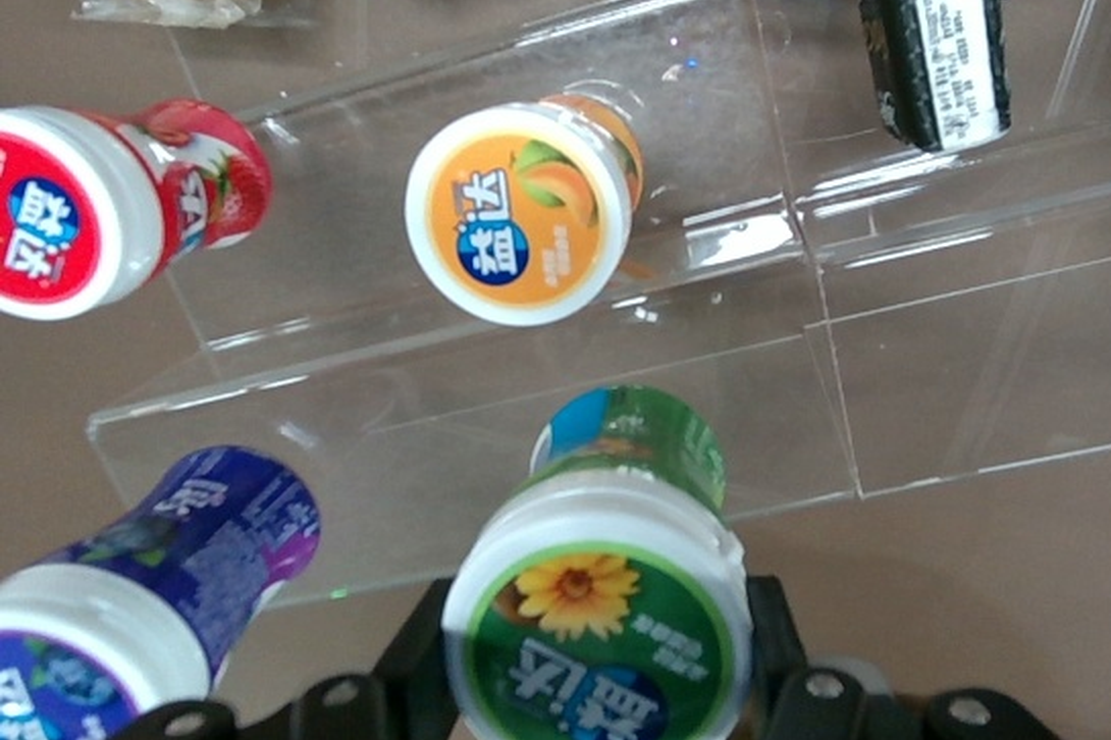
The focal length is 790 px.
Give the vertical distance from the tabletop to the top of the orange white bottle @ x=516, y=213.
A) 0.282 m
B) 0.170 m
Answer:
B) 0.170 m
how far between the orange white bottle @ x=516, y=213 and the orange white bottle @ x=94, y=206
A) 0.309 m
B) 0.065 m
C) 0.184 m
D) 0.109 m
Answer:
D) 0.109 m
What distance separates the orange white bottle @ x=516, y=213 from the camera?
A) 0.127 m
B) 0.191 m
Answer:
B) 0.191 m
